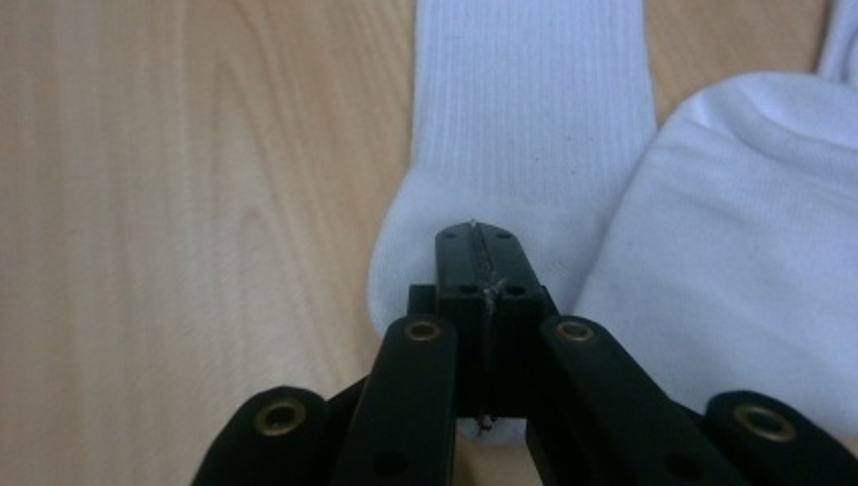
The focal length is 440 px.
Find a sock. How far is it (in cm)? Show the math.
Pixel: (535, 114)
Edges: (413, 149), (624, 188)
Span in pixels = √((624 − 413)² + (188 − 149)²) = 215 px
Physical span ≈ 6.1 cm
Distance from the camera = focal length × physical span ÷ span in pixels = 440 × 6.1 ÷ 215 = 12.5 cm
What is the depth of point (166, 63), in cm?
13.1
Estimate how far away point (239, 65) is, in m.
0.13
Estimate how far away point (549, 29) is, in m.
0.14
